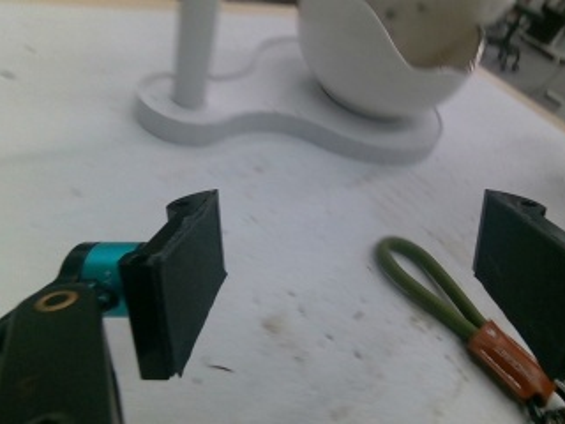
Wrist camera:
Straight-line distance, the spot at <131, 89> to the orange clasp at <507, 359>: twenty-six centimetres.
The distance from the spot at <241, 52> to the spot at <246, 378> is twenty-six centimetres.
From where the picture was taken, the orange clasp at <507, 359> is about seventeen centimetres away.
